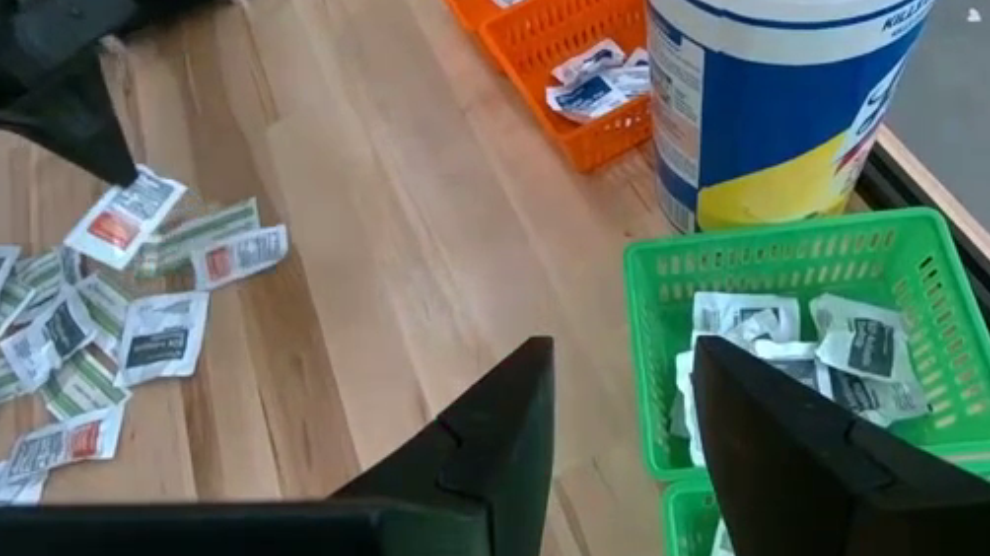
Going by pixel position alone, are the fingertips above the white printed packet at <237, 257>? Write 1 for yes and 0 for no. 0
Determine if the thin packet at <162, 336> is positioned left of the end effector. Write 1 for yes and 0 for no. 1
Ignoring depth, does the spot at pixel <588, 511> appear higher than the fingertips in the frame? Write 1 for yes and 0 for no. 0
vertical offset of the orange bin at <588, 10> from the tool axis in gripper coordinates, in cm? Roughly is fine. Up by 5cm
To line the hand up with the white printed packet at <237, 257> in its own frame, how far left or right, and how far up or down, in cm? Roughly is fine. Left by 23cm / down by 9cm
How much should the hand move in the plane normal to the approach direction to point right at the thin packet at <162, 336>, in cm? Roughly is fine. Left by 26cm / down by 13cm
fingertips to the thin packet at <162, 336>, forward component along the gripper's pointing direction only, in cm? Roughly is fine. ~25cm
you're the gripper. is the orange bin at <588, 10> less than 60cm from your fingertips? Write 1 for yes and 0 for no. 1
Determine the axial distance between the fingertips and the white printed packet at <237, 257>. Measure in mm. ~285mm
